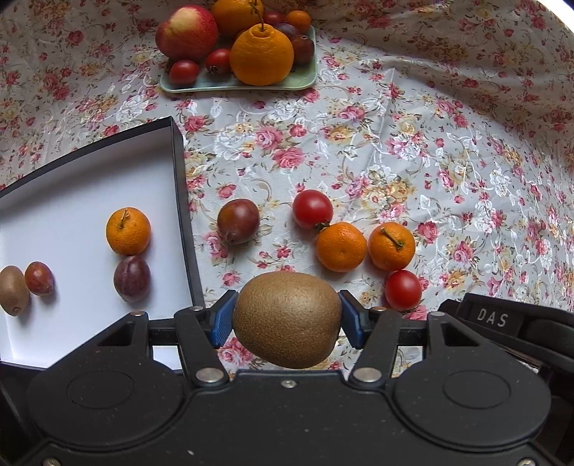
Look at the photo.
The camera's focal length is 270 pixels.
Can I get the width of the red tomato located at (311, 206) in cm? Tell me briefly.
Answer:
3.1 cm or so.
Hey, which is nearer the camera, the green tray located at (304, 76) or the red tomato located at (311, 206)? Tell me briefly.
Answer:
The closer one is the red tomato.
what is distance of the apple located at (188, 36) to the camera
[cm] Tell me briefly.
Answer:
About 21.5 cm.
